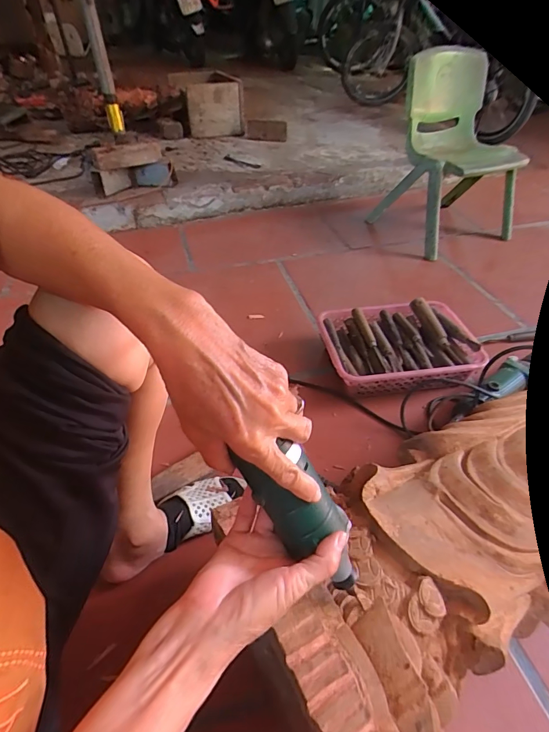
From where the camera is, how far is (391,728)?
0.332 m

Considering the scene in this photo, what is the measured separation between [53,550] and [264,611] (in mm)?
211

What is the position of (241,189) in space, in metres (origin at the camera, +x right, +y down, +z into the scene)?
(-0.121, -0.648, 1.490)

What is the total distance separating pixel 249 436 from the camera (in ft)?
0.866

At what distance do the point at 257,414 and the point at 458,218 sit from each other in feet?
5.336

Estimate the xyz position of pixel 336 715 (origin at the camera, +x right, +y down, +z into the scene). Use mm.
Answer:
(48, 268, 310)

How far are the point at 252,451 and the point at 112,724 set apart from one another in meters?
0.181

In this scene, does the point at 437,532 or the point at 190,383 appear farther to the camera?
the point at 437,532

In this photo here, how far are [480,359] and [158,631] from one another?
2.528 ft

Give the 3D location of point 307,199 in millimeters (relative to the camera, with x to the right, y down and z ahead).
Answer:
(129, -657, 1594)

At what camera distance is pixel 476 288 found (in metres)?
1.179

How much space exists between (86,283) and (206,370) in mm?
111

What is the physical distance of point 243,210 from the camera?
1.526 meters

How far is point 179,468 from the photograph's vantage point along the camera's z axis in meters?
0.686

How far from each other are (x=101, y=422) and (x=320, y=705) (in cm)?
29.0

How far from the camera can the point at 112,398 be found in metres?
0.367

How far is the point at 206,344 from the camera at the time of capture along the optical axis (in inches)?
10.55

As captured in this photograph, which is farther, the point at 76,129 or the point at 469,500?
the point at 76,129

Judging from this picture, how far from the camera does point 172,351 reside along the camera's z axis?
0.263 m

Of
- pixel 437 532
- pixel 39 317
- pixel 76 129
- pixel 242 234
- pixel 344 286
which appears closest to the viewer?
pixel 39 317

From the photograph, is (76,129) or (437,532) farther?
(76,129)

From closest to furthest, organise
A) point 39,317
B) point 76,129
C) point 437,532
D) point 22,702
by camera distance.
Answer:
point 22,702, point 39,317, point 437,532, point 76,129

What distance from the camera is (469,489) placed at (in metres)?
0.483
